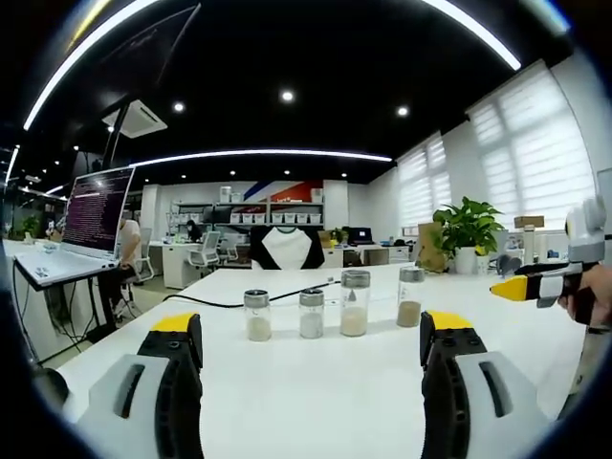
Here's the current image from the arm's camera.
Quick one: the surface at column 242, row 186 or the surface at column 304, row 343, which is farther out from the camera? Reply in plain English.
The more distant is the surface at column 242, row 186.

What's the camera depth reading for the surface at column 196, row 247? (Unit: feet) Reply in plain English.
10.1 ft.

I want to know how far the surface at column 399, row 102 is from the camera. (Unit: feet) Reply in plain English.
Roughly 7.8 ft from the viewpoint.

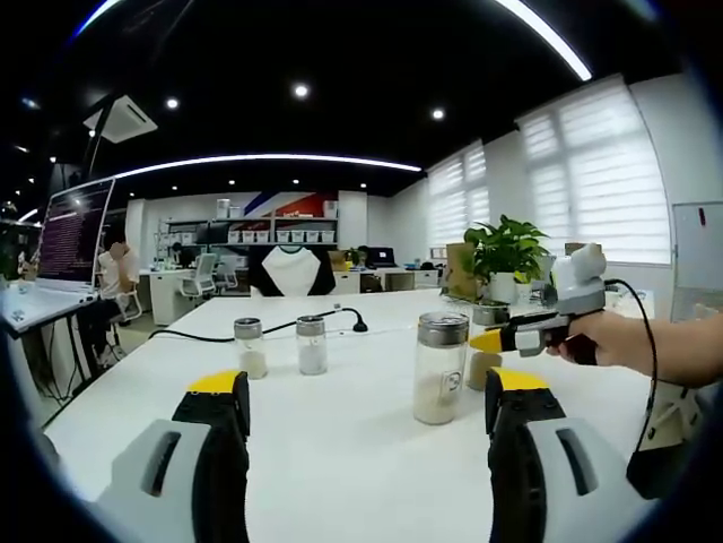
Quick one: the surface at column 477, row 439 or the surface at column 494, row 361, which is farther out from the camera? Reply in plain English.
The more distant is the surface at column 494, row 361.

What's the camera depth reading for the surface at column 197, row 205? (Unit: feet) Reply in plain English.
14.1 ft.

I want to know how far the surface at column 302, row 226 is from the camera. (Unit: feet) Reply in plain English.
Roughly 16.1 ft from the viewpoint.

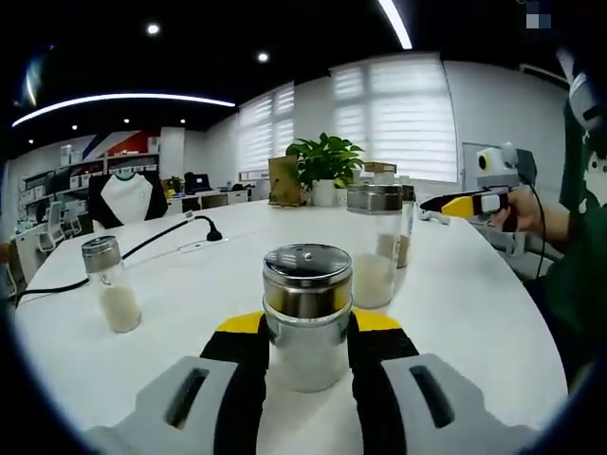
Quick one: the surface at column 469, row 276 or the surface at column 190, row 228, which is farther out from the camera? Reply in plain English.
The more distant is the surface at column 190, row 228.

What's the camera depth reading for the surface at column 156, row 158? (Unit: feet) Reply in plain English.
11.4 ft.

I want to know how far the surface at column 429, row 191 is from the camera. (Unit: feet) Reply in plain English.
Roughly 6.5 ft from the viewpoint.

